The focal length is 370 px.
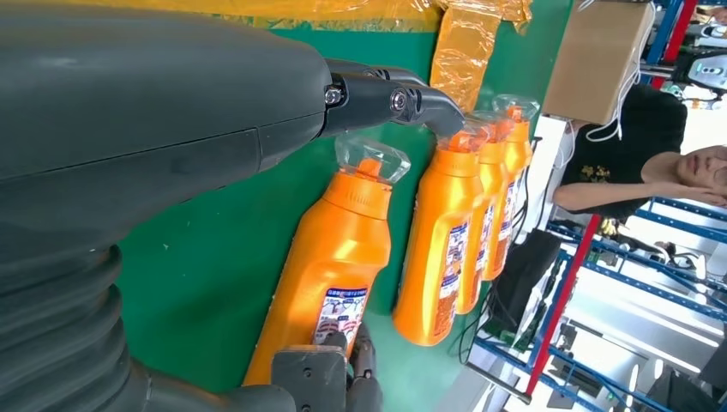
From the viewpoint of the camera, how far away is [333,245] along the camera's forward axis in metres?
0.287

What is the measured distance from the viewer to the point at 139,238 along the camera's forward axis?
0.686ft

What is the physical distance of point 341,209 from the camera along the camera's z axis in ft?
0.962

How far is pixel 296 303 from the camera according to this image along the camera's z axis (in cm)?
29.0

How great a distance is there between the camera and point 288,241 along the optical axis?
311mm

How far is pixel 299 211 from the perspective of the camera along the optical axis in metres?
0.310
